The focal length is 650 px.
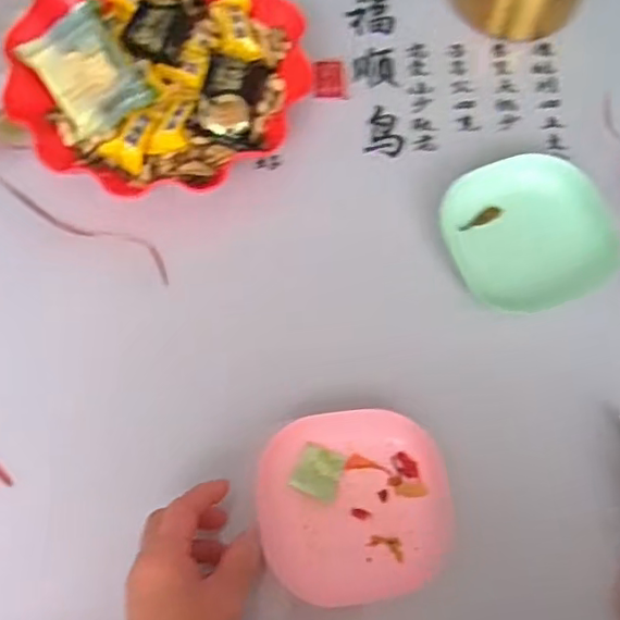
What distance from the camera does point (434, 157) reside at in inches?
22.18

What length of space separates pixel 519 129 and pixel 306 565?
0.401 meters

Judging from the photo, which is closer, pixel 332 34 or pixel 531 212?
pixel 531 212

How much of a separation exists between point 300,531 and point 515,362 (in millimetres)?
222

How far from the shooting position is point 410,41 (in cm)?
61.3

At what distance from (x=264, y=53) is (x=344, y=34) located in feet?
0.281

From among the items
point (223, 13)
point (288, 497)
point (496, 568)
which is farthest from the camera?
point (223, 13)

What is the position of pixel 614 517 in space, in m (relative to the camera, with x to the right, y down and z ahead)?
(0.225, 0.154, 0.467)

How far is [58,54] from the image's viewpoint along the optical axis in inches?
21.34

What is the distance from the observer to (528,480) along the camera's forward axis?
502 millimetres

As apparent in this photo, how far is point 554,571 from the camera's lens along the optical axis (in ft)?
1.565

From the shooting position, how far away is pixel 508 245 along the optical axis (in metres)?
0.527

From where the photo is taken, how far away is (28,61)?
0.537 m

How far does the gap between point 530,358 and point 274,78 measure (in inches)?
12.08

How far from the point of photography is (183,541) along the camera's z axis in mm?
364

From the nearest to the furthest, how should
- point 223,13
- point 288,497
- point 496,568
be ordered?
point 288,497
point 496,568
point 223,13

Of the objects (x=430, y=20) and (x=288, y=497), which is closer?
(x=288, y=497)

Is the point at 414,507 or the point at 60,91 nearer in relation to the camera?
the point at 414,507

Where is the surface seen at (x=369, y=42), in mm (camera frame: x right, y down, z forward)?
(52, -232, 610)

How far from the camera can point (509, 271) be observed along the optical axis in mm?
525

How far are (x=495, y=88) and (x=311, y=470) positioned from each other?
1.212ft

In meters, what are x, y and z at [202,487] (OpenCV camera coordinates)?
(-0.069, 0.115, 0.406)

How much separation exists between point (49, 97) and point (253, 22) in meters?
0.179
